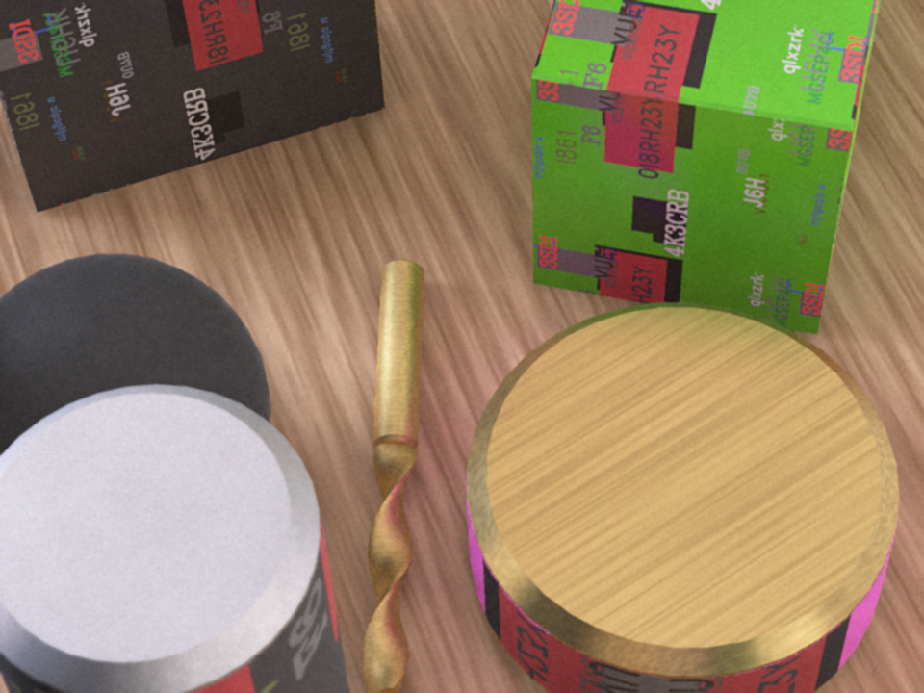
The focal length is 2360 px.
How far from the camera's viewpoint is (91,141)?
0.531m

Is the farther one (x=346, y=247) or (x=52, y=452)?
(x=346, y=247)

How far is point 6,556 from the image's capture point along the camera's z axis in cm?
34.4

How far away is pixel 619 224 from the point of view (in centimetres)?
50.3

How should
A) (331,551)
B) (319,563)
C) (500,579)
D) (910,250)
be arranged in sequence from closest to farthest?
(319,563) → (500,579) → (331,551) → (910,250)

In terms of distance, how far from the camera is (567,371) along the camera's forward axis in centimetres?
47.6

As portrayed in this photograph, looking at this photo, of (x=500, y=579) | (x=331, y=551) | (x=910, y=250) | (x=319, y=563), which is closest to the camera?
(x=319, y=563)

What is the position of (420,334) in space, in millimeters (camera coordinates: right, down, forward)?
(-9, -3, 516)

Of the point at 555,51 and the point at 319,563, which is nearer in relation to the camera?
the point at 319,563

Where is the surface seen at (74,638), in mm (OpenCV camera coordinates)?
(-55, 42, 336)

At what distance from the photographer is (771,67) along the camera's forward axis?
1.536ft

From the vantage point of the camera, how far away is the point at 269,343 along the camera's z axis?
20.62 inches

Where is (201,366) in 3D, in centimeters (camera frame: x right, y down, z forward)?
(-5.0, 0.4, 45.5)

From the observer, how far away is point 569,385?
0.474 metres

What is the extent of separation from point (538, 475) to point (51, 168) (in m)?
0.145

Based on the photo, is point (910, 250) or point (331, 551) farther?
point (910, 250)

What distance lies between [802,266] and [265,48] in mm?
129

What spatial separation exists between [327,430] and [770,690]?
11.5 centimetres

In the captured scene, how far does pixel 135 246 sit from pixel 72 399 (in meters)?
0.099

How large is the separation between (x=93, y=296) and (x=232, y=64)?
0.301 feet

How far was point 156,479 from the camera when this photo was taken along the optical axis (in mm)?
350

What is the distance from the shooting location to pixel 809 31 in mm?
473

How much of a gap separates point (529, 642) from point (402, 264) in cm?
10.2
